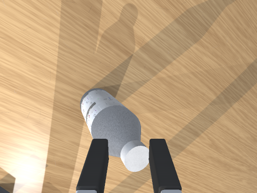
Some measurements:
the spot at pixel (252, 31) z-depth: 49.4cm.
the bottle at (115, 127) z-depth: 21.8cm.
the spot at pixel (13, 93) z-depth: 32.0cm.
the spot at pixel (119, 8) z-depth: 35.2cm.
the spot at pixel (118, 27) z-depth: 36.0cm.
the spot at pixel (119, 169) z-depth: 44.0cm.
